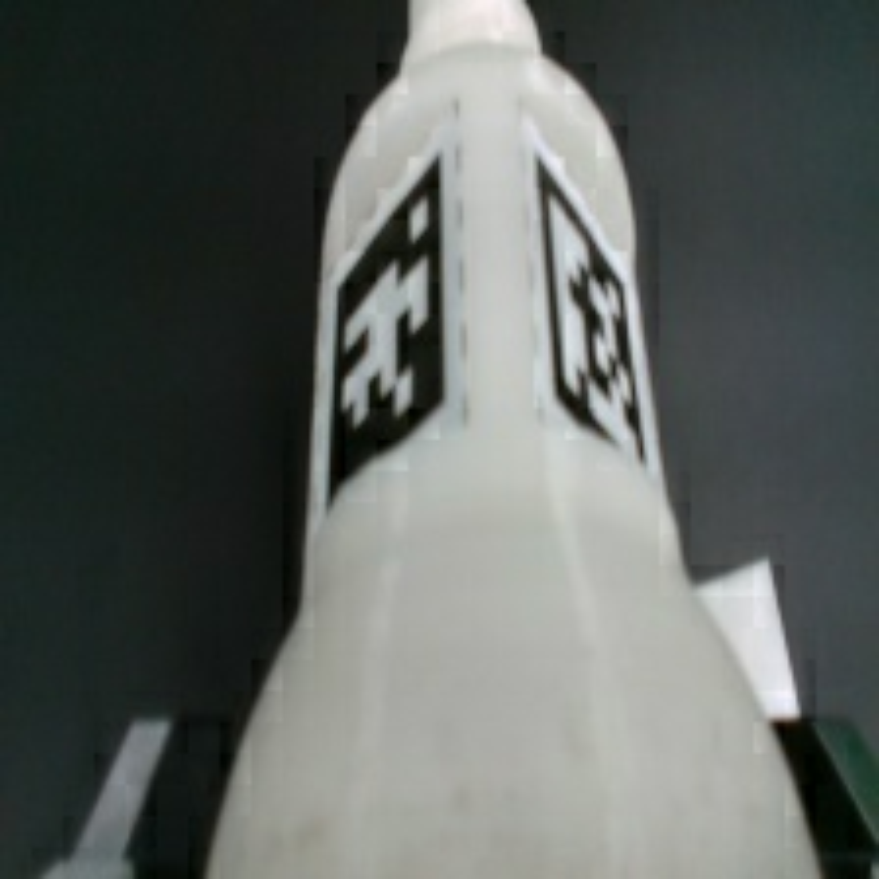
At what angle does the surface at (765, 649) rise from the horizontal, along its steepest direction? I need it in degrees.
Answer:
Around 4 deg.
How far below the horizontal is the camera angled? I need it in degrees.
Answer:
Around 74 deg.
